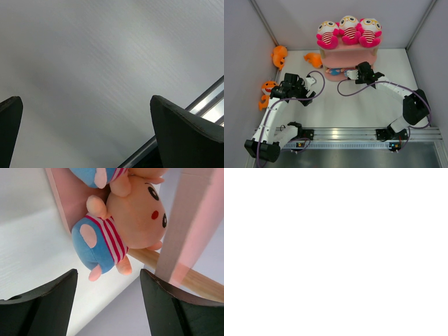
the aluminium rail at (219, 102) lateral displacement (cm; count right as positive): +18.7
